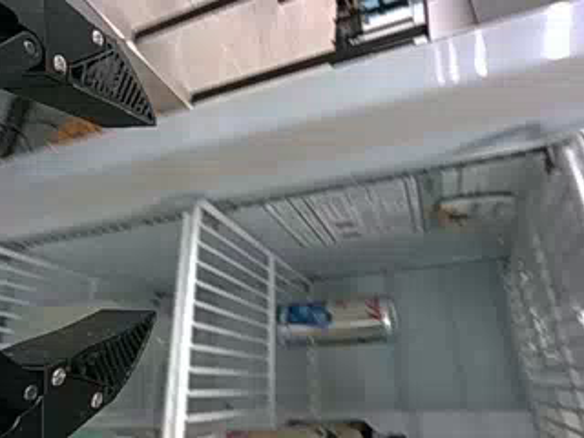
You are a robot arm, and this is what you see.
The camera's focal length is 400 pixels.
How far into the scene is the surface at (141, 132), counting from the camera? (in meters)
Approximately 0.319 meters
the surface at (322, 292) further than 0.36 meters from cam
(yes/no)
Yes
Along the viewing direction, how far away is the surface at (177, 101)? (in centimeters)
Approximately 132.8 centimeters
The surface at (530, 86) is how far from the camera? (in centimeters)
Approximately 23.6 centimeters
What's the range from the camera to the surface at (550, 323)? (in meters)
Approximately 0.365 meters
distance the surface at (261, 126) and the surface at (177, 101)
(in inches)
Approximately 45.7 inches
